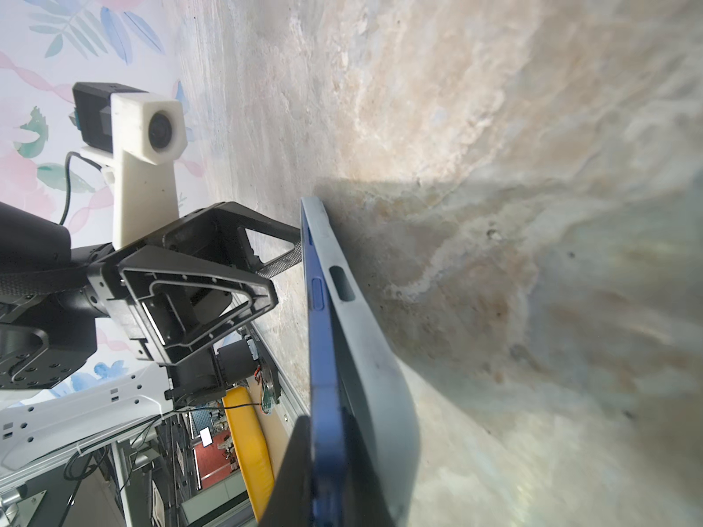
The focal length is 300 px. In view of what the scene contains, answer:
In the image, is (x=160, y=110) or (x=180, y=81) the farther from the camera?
(x=180, y=81)

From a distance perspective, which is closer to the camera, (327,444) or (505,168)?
(327,444)

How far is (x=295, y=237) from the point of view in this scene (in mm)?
204

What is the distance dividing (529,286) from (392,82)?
82 mm

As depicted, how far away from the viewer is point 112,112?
142mm

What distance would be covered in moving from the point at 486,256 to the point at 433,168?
34 mm

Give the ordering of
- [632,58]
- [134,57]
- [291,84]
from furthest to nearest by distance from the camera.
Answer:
[134,57], [291,84], [632,58]

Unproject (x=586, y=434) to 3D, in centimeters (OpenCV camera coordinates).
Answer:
(6.4, 4.4, 8.7)

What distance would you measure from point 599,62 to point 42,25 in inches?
32.10

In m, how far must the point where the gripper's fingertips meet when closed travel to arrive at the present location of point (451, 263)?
0.070

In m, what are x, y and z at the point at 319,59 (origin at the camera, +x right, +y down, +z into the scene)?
(-0.017, -0.097, 0.149)

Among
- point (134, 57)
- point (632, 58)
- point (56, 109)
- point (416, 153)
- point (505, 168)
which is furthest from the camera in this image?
point (134, 57)

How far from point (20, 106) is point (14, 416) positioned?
0.508m

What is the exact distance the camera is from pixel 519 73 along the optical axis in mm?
79

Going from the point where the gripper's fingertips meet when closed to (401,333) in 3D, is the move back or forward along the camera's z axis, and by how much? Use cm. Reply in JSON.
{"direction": "forward", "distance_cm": 5.4}

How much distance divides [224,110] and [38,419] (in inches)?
16.28

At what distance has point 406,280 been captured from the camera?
0.134 m

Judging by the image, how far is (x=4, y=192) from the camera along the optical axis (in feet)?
1.601

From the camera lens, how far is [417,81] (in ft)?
0.341

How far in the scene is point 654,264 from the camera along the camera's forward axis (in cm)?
6.7

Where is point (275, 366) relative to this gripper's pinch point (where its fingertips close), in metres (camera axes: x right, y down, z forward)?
(-0.105, 0.093, 0.337)

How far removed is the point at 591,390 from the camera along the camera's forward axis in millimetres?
83

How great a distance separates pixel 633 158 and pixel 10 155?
2.672 feet

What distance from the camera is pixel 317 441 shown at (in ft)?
0.220

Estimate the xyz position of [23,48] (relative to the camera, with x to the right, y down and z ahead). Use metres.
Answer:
(-0.578, -0.357, 0.472)

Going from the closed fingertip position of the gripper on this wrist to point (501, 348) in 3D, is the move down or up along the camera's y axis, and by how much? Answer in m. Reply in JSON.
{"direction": "up", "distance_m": 0.024}

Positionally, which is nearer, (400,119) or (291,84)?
(400,119)
